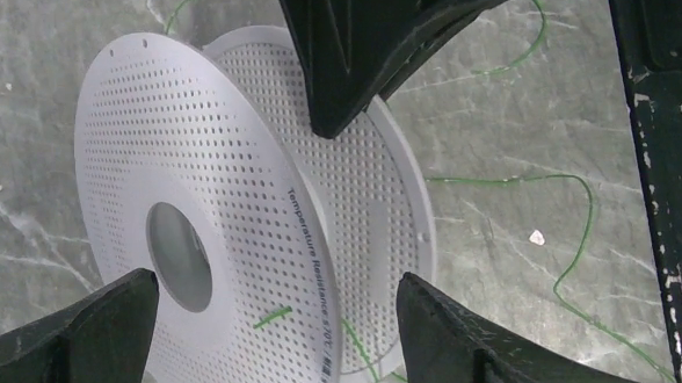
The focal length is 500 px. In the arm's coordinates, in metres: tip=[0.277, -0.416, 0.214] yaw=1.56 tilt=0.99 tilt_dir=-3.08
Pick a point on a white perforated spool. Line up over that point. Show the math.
White perforated spool: pixel (188, 171)
Going straight down, the gripper lands at: (285, 277)
Error right in the image ≈ -0.041 m
Error up in the image ≈ 0.042 m
Image right, in the arm's axes = (cos(yaw), sin(yaw)) = (cos(1.56), sin(1.56)) = (0.011, 1.000)
Image up, in the arm's axes = (-sin(yaw), cos(yaw)) = (-1.000, 0.011)
Move = error right · image right + error up · image up = -0.041 · (0.011, 1.000) + 0.042 · (-1.000, 0.011) = (-0.042, -0.041) m
New position = tip + move = (0.277, -0.416) + (-0.042, -0.041) = (0.235, -0.457) m
Length of the move = √((-0.042)² + (-0.041)²) = 0.059 m
Lined up to begin with (within 0.02 m)? 0.059 ≥ 0.02, so no
